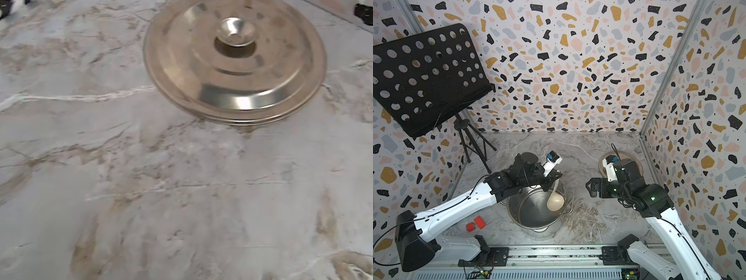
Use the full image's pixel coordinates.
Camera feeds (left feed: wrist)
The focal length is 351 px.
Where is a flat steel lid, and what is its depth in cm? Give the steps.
Position in the image: (234, 61)
Opposite edges: (143, 56), (326, 56)
Size in the image = 326 − 143 = 183 px
Real size ≈ 26.2 cm
Distance from the camera = focal length × real size ÷ size in the image = 351 × 26.2 ÷ 183 = 50.3 cm
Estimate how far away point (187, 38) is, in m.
0.499
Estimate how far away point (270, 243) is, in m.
0.369
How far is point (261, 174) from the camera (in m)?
0.409
